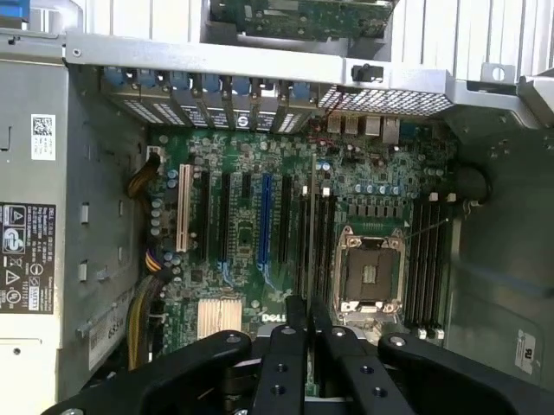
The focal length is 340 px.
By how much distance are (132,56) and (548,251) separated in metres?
0.325

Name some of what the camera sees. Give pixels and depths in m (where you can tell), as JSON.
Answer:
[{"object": "ram", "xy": [312, 225]}, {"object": "CPU socket", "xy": [368, 277], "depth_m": 0.369}]

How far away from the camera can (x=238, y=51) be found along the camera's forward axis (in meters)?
0.197

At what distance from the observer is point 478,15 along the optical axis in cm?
38.9

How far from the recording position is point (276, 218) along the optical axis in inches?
14.00

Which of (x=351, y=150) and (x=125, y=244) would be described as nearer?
(x=125, y=244)

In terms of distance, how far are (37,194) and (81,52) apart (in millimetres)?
85

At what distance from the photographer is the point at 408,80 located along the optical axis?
0.685 feet

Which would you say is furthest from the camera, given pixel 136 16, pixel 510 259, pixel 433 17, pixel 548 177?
pixel 433 17

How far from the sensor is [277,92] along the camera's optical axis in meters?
0.237

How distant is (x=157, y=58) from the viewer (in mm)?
192

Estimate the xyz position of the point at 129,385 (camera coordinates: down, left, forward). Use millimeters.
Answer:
(41, 34, 79)

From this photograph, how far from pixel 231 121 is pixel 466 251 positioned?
277mm

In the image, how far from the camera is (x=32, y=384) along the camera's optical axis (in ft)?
0.656

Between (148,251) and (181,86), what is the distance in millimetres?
166

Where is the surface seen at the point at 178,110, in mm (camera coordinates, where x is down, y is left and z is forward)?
(-82, 79, 276)

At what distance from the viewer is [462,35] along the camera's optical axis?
1.273ft

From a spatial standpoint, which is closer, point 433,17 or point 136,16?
point 136,16
